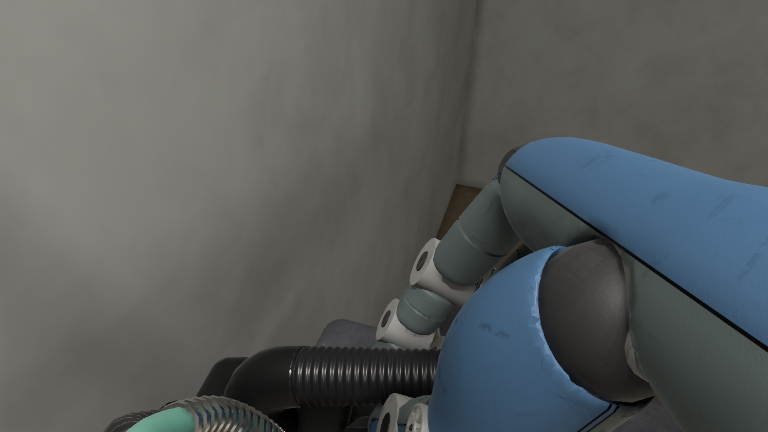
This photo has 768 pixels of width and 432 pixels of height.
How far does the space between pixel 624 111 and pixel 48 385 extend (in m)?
1.900

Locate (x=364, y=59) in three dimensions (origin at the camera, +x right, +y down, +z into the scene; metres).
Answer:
(-0.030, -0.241, 0.738)

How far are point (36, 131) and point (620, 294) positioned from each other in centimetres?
29.9

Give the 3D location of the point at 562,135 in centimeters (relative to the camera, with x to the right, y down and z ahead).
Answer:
(70.6, -31.8, 189.8)

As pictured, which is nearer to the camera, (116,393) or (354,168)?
(116,393)

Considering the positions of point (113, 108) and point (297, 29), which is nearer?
point (113, 108)

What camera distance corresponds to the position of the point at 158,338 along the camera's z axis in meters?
0.398

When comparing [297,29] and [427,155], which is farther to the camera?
[427,155]

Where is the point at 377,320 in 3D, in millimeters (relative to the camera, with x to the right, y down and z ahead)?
(-16, 256, 1174)

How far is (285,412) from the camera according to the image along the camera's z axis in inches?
10.28

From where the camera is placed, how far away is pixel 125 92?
318 millimetres

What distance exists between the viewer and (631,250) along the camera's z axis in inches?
4.04

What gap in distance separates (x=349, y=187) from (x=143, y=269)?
1.466ft

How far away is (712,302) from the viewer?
0.080 meters

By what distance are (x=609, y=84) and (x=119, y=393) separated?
5.941 ft

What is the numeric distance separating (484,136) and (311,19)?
154.6 centimetres

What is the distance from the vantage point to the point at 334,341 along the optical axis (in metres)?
0.496

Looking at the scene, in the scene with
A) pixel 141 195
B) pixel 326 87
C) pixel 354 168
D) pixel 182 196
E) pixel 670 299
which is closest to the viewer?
pixel 670 299

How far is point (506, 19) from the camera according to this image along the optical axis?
1717mm

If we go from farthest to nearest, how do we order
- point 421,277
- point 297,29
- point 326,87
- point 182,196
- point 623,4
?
point 623,4 → point 326,87 → point 297,29 → point 182,196 → point 421,277

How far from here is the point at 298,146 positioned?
1.897 ft

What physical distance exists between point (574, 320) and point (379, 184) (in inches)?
33.66

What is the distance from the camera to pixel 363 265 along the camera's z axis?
95.7 cm
